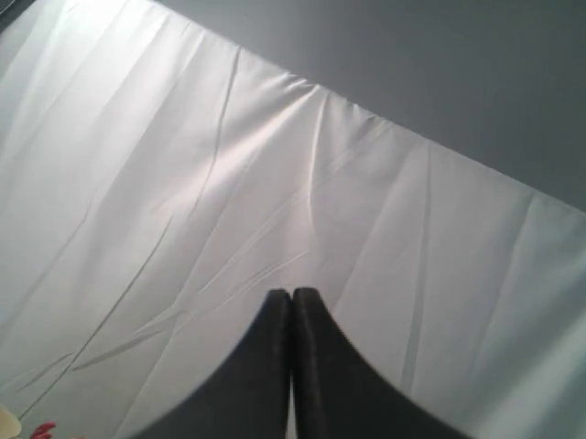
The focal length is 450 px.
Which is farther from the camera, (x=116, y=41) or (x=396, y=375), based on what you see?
(x=116, y=41)

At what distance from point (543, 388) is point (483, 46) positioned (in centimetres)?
70.7

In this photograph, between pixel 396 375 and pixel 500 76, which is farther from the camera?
pixel 500 76

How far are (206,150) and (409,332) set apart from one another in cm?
55.2

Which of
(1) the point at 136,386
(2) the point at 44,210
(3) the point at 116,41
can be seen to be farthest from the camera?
(3) the point at 116,41

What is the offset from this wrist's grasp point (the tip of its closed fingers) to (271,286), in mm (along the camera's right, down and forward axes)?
(-39, 136, 760)

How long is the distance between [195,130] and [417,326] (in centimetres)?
60.9

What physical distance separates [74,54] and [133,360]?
27.94 inches

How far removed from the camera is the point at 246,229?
915 millimetres

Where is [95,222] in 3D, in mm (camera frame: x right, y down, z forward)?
(-405, 46, 938)

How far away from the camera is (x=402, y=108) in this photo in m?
0.980

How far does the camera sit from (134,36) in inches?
42.11

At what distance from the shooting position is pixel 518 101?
972 millimetres

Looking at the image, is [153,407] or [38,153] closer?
[153,407]

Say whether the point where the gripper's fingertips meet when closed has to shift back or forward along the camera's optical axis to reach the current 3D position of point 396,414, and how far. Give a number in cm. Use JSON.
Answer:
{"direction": "back", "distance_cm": 5.7}

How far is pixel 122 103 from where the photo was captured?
40.13 inches

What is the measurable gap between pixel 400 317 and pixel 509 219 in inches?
11.43

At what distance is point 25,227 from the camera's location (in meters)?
0.947

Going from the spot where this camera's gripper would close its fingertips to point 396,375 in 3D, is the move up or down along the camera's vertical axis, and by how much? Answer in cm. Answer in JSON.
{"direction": "down", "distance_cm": 28.4}

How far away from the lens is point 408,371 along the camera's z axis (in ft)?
2.692

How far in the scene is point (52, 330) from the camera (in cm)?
87.8

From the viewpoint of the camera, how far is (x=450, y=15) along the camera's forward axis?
1.043 m

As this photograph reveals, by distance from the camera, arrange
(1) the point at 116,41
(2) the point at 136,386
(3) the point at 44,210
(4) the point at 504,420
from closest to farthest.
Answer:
(4) the point at 504,420
(2) the point at 136,386
(3) the point at 44,210
(1) the point at 116,41

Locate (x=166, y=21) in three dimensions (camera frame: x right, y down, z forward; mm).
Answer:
(-297, -424, 1075)

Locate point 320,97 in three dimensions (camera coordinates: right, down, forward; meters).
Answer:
(0.062, -0.227, 0.989)

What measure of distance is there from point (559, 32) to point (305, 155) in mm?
636

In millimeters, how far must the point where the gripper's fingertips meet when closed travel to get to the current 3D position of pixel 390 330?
776
